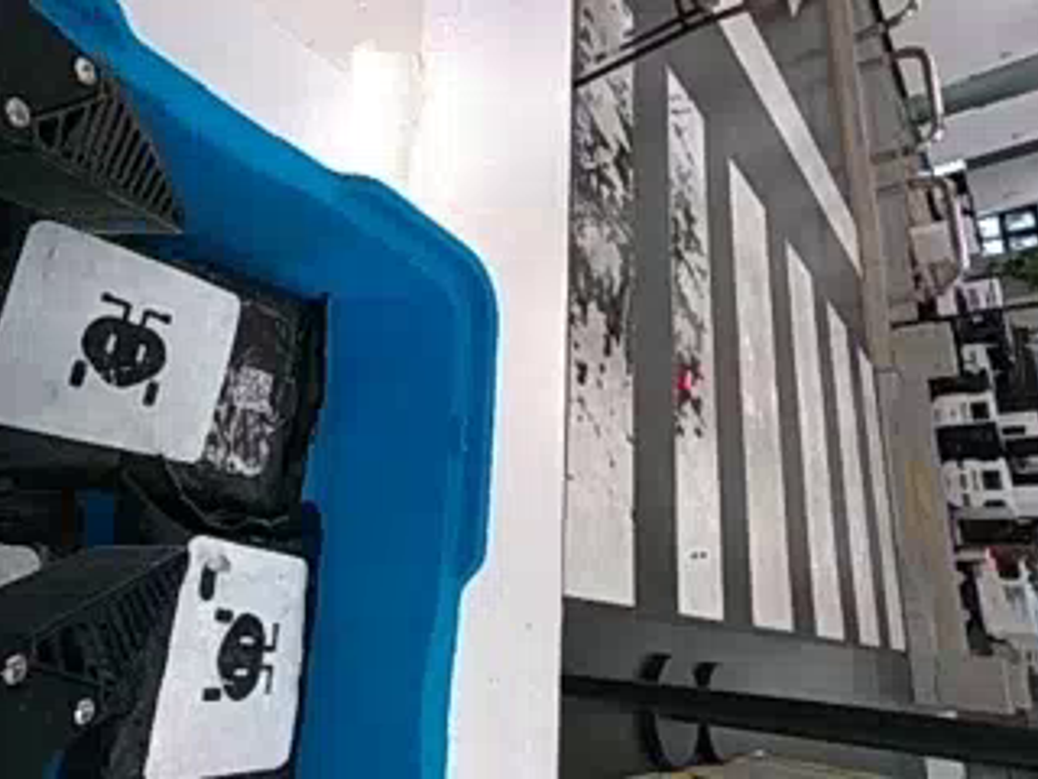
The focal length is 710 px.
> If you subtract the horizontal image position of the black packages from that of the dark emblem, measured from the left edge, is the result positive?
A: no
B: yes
A
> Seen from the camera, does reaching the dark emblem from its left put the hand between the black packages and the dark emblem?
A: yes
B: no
B
